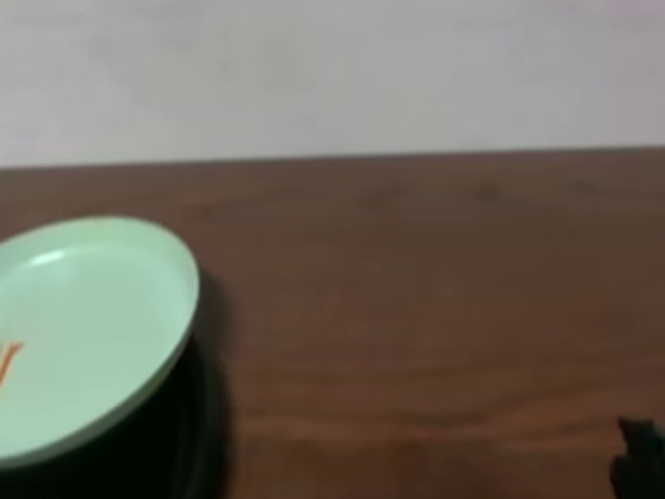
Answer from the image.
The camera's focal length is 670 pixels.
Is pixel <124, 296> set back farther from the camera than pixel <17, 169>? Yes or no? no
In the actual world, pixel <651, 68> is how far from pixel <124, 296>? 18.5 in
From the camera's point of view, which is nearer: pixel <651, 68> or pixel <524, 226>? pixel <524, 226>
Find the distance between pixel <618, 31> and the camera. 22.3 in
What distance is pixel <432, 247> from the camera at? 19.0 in
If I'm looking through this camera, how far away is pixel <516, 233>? 19.5 in
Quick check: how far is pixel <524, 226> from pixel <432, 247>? 2.9 in
